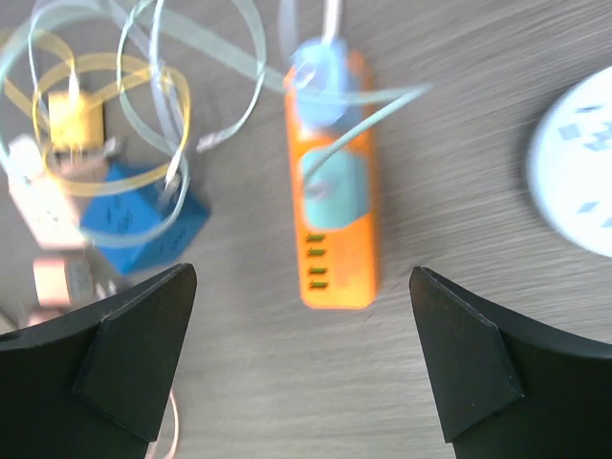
1. So how far is the surface at [139, 426] from the surface at [564, 195]?
0.217 meters.
2. How far back from the lens is the surface at [139, 426]?
0.102 meters.
3. Hey, which is nearer the camera, the surface at [319, 297] or the surface at [62, 16]?
The surface at [319, 297].
4. dist the surface at [319, 297] to the surface at [391, 126]?
0.124 meters.
